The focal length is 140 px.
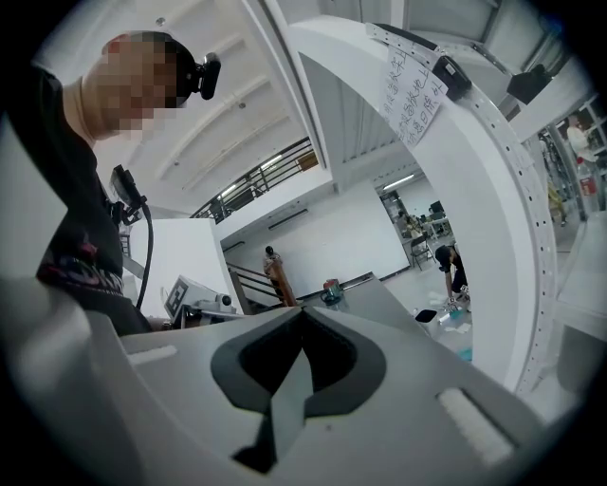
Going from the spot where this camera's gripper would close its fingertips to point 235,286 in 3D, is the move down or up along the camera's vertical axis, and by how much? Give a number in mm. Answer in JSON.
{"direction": "down", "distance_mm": 546}

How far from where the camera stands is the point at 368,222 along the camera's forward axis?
3.704 meters

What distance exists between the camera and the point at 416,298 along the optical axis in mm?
1989

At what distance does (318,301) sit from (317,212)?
2406 mm

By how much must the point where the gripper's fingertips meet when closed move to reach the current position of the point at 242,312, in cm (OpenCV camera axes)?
(-76.0, 86.1, 150.3)

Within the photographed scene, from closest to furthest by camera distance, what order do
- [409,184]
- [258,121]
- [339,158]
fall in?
[339,158]
[258,121]
[409,184]

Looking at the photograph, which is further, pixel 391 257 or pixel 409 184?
pixel 409 184

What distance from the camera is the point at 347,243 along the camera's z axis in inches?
149.19

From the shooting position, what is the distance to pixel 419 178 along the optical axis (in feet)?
15.593

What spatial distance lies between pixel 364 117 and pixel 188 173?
22.443ft

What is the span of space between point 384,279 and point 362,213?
1.905m

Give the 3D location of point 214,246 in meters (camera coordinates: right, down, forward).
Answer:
(-1.115, 0.082, 1.640)

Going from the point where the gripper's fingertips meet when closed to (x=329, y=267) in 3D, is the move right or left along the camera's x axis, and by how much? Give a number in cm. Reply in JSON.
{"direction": "right", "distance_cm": 71.8}

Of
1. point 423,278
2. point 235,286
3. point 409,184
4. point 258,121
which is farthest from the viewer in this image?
point 409,184

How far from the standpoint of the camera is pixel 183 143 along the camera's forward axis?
3.487 metres

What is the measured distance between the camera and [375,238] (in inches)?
143.30

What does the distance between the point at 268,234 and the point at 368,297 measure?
3.146m

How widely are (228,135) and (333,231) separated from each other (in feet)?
16.997

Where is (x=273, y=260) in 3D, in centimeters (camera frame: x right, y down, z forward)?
(-68.0, 47.0, 320.1)

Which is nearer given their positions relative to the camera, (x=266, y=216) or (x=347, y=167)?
(x=347, y=167)

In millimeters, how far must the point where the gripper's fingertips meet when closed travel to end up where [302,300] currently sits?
4190

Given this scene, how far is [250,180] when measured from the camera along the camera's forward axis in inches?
137.68

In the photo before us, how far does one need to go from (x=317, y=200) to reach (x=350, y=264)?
2009mm

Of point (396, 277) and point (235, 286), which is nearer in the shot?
point (235, 286)

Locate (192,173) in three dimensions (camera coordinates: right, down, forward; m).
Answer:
(-4.880, -2.916, 5.035)

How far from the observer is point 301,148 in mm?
3144

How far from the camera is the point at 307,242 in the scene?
401.9 cm
